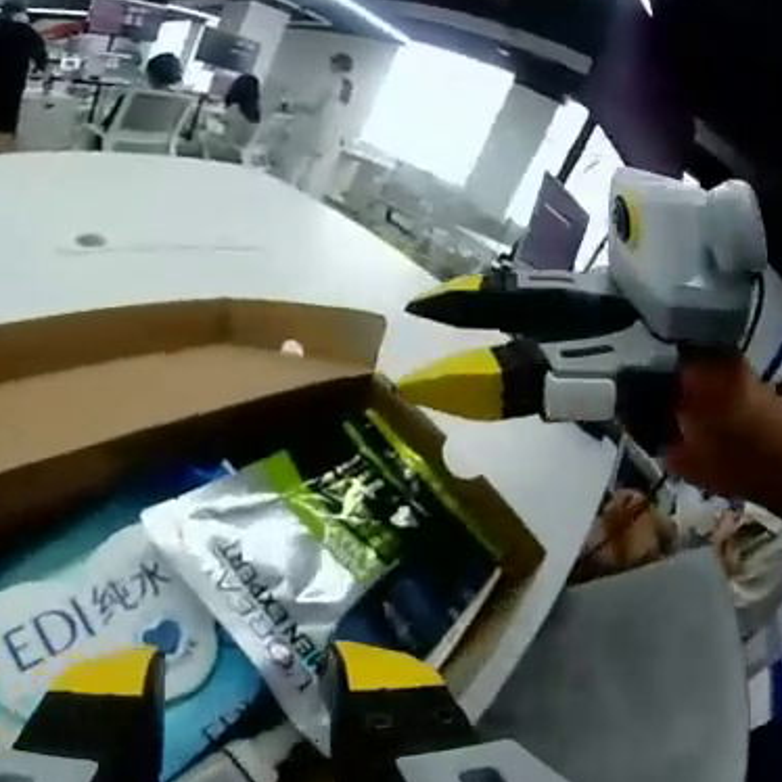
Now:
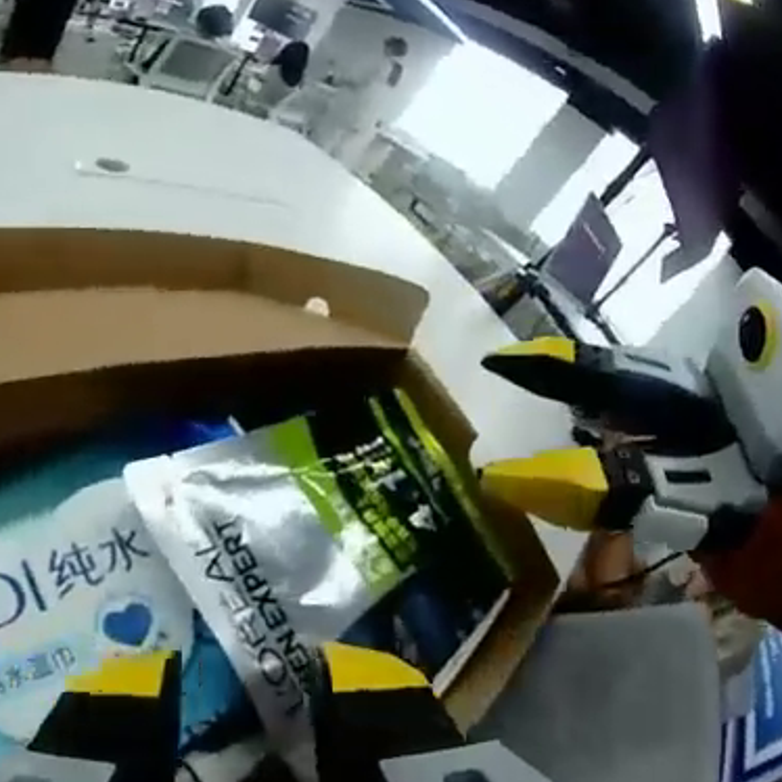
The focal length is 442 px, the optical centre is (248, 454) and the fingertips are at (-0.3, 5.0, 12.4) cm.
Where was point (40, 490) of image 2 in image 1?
[78, 540]
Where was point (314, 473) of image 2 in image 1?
[301, 495]
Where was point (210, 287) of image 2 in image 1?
[195, 344]
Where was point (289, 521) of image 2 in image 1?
[282, 536]
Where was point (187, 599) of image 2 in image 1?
[207, 612]
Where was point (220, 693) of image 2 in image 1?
[245, 685]
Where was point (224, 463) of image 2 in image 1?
[222, 498]
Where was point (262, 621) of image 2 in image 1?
[268, 619]
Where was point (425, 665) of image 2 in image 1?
[419, 643]
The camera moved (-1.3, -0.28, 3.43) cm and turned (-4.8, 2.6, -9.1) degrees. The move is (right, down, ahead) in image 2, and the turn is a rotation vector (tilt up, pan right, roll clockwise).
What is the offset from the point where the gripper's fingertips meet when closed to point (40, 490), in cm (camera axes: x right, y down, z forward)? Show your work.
Match in image 1: (78, 540)
Lens distortion: too large to triangulate
Estimated depth ≈ 13.8 cm
Right of the camera ≈ -7.1 cm
Down from the camera ≈ 1.2 cm
Offset = (right, down, depth) - fingertips = (-7.1, 1.2, 13.8) - (-0.3, 5.0, 12.4) = (-6.8, -3.8, 1.4) cm
Between the fingers? no
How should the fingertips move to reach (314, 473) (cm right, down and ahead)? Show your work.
Match in image 1: (301, 495)
Lens distortion: small
Corrected for the turn = (301, 495) rotated by (4.8, -2.6, 9.1) degrees = (276, 464)
Shift in x = 276 - 314 = -38 px
Pixels from centre = 276 - 248 = 28 px
Depth = (focal length · move right - pixels from centre · move ahead) / shift = (442 · (-1.3) - 28 · 3.43) / (-38) = (-574.6 - 96.04) / (-38) = -670.64 / (-38) = 17.6 cm
Right of the camera = (x - centre x) · depth / focal length = (314 - 248) · 17.6 / 442 = 2.6 cm
Down from the camera = (y - centre y) · depth / focal length = (473 - 454) · 17.6 / 442 = 0.8 cm
Offset = (right, down, depth) - fingertips = (2.6, 0.8, 17.6) - (-0.3, 5.0, 12.4) = (2.9, -4.2, 5.2) cm
Between the fingers? no
